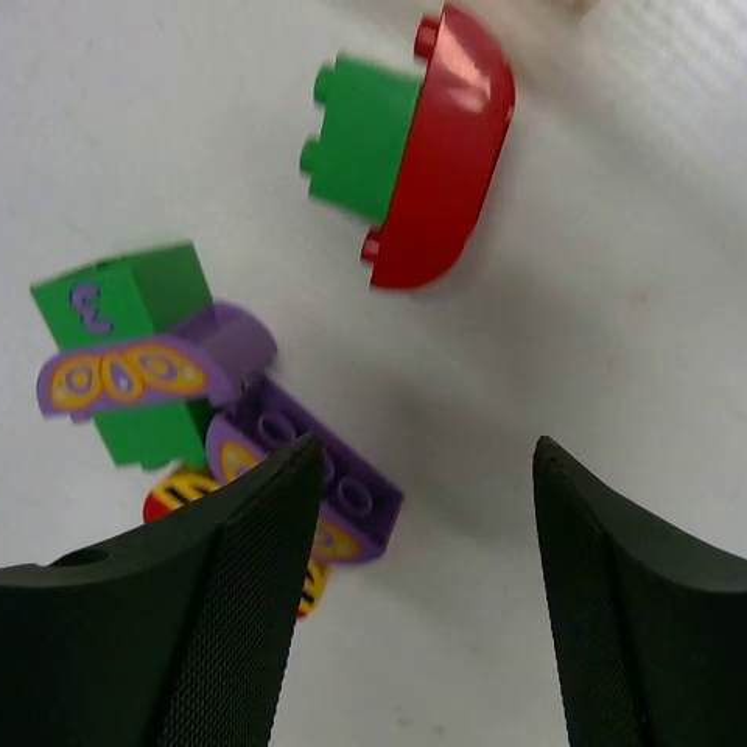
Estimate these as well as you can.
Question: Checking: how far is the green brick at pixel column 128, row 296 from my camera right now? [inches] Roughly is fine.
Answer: approximately 6 inches

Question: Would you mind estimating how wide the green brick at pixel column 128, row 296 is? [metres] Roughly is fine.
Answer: approximately 0.02 metres

